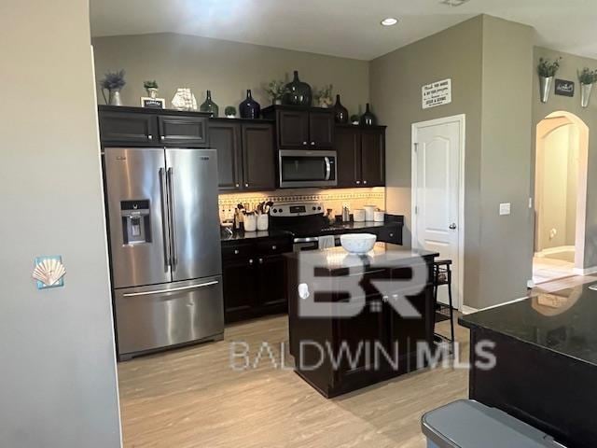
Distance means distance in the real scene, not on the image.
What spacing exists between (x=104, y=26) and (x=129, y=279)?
8.01 ft

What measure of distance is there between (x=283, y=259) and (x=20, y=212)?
2952 millimetres

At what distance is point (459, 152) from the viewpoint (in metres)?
4.52

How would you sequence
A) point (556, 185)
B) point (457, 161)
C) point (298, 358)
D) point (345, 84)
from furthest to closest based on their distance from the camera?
point (556, 185), point (345, 84), point (457, 161), point (298, 358)

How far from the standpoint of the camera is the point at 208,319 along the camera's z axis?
391 cm

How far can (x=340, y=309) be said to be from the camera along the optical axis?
281cm

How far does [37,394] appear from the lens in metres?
1.93

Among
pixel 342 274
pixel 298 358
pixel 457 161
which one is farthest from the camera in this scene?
pixel 457 161

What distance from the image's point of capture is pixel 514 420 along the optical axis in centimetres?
147

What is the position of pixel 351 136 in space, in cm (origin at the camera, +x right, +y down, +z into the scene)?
(69, -114, 538)

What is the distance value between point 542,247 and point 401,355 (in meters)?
6.04

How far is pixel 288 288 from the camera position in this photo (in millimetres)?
3254

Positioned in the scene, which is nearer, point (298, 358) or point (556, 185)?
point (298, 358)

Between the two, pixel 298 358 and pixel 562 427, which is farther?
pixel 298 358

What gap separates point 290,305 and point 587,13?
4.26 metres

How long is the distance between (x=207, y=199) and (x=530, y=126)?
365 centimetres

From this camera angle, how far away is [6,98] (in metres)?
1.78

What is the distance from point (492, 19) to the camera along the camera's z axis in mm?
4230

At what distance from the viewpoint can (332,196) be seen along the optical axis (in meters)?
5.59

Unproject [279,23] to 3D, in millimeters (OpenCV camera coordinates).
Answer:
(-199, -2084, 4285)

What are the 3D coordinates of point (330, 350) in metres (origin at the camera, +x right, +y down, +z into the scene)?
(0.22, 0.87, 2.84)

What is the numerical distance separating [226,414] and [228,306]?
64.2 inches

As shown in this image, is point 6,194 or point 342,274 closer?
point 6,194
